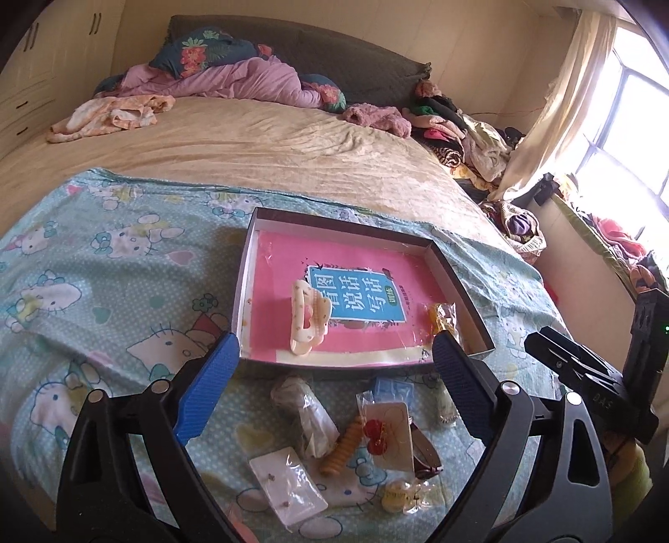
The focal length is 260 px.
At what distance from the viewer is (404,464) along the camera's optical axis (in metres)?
0.159

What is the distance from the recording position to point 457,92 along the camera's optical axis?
1755 mm

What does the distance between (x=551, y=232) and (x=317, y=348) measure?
198.2 cm

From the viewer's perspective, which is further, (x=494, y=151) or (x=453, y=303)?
(x=494, y=151)

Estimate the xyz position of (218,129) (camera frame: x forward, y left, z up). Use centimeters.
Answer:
(65.2, 35.4, 41.9)

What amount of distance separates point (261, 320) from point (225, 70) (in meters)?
1.370

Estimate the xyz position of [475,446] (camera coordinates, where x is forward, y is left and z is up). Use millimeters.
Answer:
(209, -163, -208)

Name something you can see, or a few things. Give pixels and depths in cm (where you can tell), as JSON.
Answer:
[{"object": "box", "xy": [247, 267]}, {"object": "hair clip", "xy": [308, 319], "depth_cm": 24.1}]

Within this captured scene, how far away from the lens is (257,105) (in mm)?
1031

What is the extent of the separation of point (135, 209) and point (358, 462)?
17.05 inches

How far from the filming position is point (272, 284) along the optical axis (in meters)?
0.294

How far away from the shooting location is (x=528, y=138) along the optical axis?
131.0 centimetres

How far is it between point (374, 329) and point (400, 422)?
0.424 ft

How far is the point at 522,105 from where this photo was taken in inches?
59.87

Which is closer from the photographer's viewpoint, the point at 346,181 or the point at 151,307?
the point at 151,307

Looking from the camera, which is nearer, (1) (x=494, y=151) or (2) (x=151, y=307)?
(2) (x=151, y=307)

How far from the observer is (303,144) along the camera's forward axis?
712 mm

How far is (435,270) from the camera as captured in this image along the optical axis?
411mm
